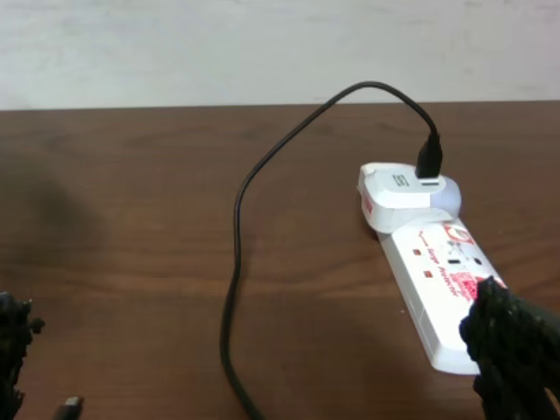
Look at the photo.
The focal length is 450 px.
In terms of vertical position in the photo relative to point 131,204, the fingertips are further down.
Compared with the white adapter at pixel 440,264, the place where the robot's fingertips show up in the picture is lower.
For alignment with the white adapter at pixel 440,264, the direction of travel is right.
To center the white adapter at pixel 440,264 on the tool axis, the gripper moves 14 centimeters right and 11 centimeters down.
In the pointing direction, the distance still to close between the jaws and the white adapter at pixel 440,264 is 18 centimeters.
